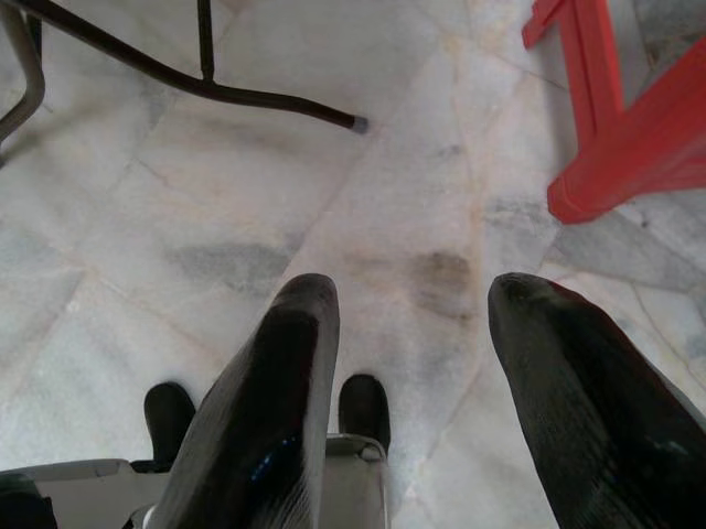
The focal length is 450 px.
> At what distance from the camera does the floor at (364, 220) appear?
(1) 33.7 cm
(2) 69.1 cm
(2)
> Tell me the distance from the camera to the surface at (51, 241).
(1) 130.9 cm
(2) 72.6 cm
(2)
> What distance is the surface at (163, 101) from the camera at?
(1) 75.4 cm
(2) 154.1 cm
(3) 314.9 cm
(1)
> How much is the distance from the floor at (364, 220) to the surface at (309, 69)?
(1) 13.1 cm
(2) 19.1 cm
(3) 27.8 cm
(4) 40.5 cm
(3)
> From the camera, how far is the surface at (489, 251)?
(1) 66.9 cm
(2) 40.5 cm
(1)
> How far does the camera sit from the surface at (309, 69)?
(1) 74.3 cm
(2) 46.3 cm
(1)
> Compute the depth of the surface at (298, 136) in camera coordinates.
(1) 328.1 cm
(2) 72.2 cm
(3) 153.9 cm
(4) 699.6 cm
(2)
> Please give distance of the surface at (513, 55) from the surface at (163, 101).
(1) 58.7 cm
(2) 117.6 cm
(1)
